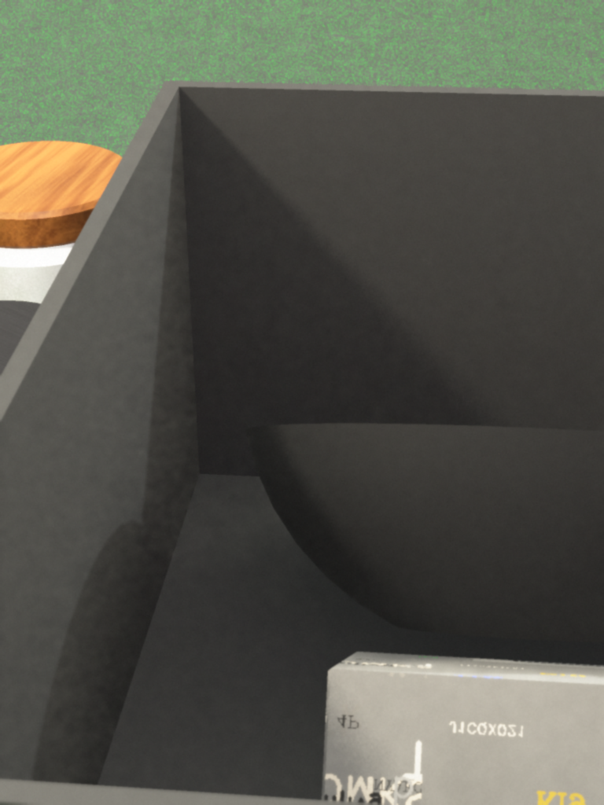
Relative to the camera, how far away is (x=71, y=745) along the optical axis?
1.851 ft

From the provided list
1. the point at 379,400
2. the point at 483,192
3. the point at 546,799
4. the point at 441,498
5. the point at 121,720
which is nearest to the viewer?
the point at 546,799

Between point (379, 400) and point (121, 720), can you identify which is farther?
point (379, 400)

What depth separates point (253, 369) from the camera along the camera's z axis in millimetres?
745

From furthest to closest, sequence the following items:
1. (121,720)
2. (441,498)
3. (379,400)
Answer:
(379,400)
(121,720)
(441,498)

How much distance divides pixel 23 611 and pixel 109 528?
104 millimetres

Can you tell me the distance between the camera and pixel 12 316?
63.3 cm

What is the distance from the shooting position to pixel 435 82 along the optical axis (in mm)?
4055

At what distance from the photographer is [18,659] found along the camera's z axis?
1.635 feet

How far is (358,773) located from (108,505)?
135 millimetres

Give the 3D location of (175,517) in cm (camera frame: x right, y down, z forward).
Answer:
(-4.9, 4.4, 72.2)

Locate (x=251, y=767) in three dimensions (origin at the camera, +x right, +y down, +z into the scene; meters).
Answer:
(-0.016, 0.119, 0.608)

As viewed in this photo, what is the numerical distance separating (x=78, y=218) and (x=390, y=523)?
0.210 metres

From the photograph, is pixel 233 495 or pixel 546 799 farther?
pixel 233 495

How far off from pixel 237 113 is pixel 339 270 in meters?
0.073

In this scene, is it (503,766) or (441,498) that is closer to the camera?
(503,766)

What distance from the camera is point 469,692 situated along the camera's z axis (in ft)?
1.689

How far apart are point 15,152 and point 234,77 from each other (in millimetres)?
3406

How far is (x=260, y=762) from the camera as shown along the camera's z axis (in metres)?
0.610

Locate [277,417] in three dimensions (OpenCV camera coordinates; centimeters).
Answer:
(-1.0, 0.6, 75.4)

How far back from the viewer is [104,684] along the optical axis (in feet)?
1.987

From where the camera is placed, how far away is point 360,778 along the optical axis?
0.516 m
